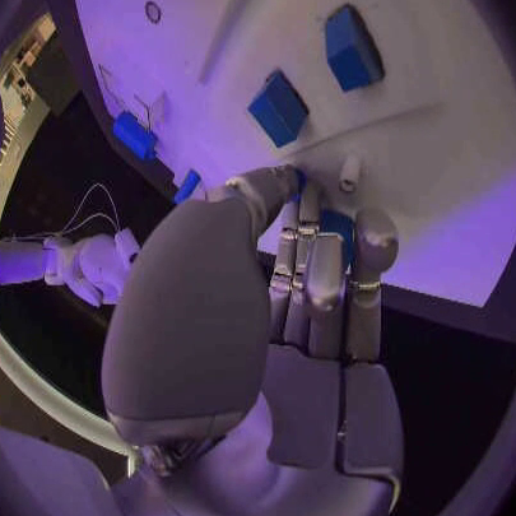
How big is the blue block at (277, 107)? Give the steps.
Physical size ≈ 2.1 cm
Opposite edges: (263, 88), (297, 133)
Apparent size = sqrt((297 - 263)^2 + (133 - 88)^2) = 56 px
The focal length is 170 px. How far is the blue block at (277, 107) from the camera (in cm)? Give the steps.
Depth = focal length * physical size / apparent size = 170 * 2.1 / 56 = 6.4 cm
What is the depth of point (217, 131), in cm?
12.8
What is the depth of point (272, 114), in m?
0.063
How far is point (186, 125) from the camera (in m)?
0.144
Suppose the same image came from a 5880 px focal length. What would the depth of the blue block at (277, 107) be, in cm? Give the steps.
Depth = focal length * physical size / apparent size = 5880 * 2.1 / 56 = 220.5 cm
